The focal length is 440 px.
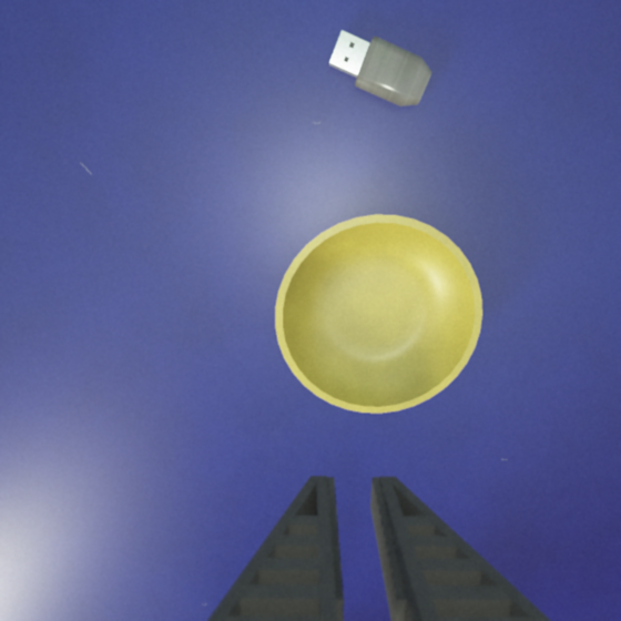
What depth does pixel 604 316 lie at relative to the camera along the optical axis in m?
0.202

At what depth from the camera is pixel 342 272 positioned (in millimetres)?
194

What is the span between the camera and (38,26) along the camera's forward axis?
0.174 m

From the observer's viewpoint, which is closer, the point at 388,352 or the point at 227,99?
the point at 227,99

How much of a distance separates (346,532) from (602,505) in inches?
5.24

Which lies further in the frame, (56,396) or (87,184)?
(56,396)

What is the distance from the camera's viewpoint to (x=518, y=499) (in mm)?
228

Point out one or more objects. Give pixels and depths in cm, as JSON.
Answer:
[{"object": "plug", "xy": [382, 68], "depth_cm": 16.9}, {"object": "bowl", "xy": [378, 314], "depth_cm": 19.9}]

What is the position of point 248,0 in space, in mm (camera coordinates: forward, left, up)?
(171, 24, 120)

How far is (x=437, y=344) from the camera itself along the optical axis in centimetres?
19.7

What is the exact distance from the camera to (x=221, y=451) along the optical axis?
0.223 m

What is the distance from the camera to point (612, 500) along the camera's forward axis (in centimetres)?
22.8

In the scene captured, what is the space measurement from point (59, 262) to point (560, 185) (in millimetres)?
221

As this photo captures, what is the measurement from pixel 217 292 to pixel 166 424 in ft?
0.240

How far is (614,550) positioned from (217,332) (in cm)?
23.9

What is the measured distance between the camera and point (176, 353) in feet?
0.688

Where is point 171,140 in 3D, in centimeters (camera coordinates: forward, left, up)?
(18.5, 5.8, 7.1)

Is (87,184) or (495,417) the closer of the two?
(87,184)
